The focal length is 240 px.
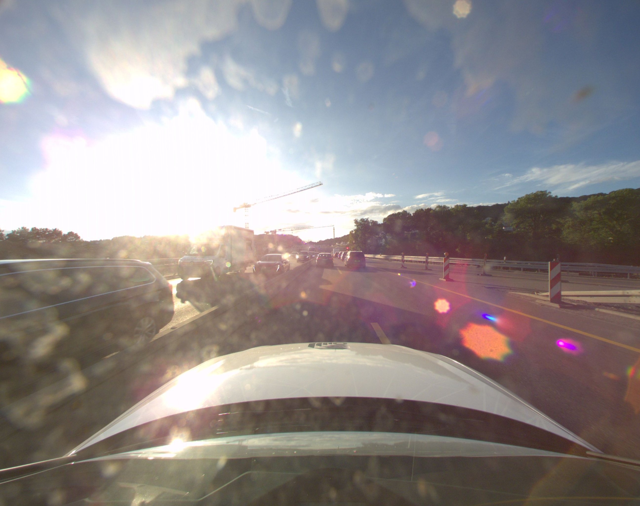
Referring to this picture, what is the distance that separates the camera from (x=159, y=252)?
2957 cm

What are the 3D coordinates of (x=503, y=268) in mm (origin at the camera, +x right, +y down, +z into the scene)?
(16419, 1558, 21920)

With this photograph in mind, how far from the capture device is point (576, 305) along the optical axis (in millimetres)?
6150

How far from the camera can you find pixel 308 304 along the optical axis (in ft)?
22.9

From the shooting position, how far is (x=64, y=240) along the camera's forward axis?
3126 inches

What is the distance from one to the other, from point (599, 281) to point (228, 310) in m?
18.3

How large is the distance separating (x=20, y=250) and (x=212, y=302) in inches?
715

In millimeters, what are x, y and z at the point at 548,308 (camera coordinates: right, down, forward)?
(5761, 1441, 6170)

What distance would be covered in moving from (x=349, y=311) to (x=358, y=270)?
1278 centimetres

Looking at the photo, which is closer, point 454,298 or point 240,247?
point 454,298

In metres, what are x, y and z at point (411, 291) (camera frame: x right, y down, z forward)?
(3.23, 1.46, 8.93)

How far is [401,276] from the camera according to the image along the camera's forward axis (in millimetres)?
14327

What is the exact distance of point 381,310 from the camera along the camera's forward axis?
20.0ft

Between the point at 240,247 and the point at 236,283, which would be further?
the point at 240,247

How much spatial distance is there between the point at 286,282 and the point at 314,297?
10.2ft

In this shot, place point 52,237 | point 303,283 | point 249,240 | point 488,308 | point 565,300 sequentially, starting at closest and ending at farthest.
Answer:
point 488,308
point 565,300
point 303,283
point 249,240
point 52,237

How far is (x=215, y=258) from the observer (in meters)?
13.9

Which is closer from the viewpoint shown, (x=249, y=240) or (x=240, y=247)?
(x=240, y=247)

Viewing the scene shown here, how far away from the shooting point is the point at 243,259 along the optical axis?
17226mm

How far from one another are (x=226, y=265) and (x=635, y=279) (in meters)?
25.1

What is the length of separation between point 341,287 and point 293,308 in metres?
3.74

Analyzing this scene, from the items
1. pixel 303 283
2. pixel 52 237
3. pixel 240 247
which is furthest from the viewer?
pixel 52 237

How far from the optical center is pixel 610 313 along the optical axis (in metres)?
5.42
